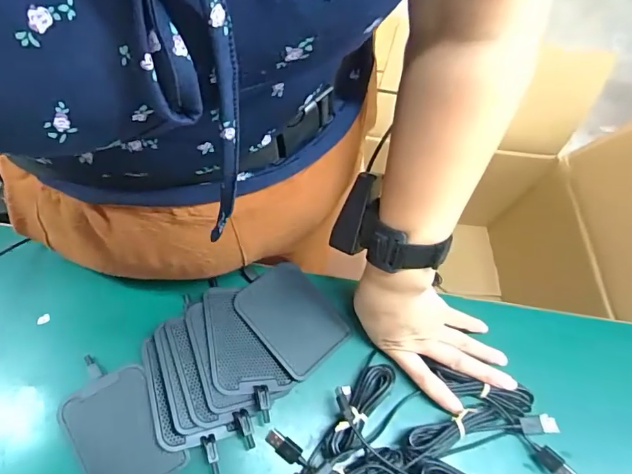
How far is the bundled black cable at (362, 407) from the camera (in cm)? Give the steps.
Endpoints: (383, 363), (327, 459)
Actual span ≈ 9.8 cm
Span in the image = √((383 - 327)² + (459 - 363)²) = 111 px
Focal length ≈ 440 px
Distance from the camera = focal length · actual span / span in the image = 440 · 9.8 / 111 = 38.8 cm
